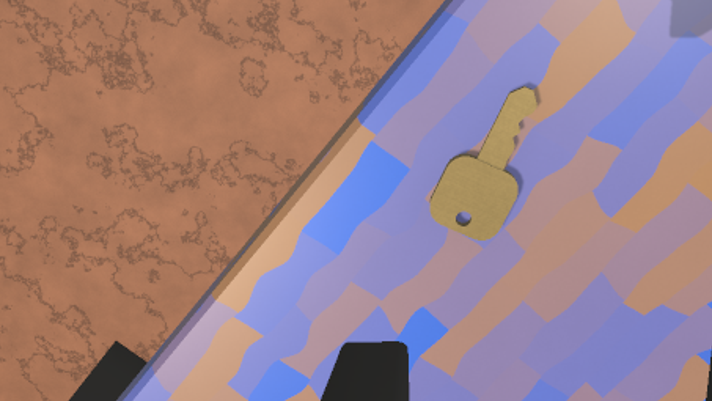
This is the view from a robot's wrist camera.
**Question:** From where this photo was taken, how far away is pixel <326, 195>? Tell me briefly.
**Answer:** Maybe 20.5 centimeters.

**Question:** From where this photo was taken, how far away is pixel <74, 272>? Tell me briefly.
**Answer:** Maybe 116.8 centimeters.

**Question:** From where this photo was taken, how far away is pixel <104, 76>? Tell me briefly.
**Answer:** Maybe 107.6 centimeters.

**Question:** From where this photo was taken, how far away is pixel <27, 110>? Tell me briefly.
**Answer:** Maybe 109.9 centimeters.

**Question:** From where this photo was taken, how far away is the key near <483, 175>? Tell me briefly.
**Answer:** Maybe 19.7 centimeters.

